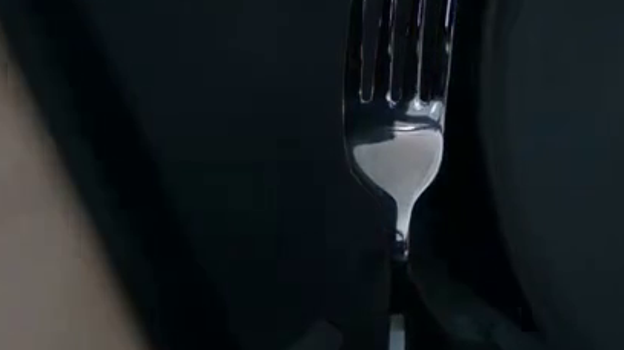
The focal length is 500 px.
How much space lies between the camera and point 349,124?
112 millimetres

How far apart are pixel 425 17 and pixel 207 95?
0.073 m

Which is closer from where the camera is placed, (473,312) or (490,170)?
(473,312)

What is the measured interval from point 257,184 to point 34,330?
0.076m

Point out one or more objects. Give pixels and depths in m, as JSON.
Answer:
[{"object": "fork", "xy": [399, 84], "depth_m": 0.111}]

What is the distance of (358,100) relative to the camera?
112 mm

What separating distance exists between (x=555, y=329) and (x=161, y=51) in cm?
15.2

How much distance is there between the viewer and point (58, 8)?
135 millimetres

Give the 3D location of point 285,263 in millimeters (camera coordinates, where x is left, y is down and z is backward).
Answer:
(8, 29, -160)

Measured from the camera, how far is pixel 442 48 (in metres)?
0.112

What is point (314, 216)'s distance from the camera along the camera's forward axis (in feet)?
0.530

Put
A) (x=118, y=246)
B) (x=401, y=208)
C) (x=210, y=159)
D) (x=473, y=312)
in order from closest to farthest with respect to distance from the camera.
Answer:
(x=473, y=312)
(x=401, y=208)
(x=118, y=246)
(x=210, y=159)

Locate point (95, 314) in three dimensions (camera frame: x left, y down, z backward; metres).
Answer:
(0.063, 0.041, -0.149)

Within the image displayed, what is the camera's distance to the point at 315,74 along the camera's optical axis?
0.532ft

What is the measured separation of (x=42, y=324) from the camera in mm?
146

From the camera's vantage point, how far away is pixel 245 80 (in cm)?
15.8

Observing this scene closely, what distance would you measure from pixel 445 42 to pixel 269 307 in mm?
96

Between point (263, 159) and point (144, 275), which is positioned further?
point (263, 159)
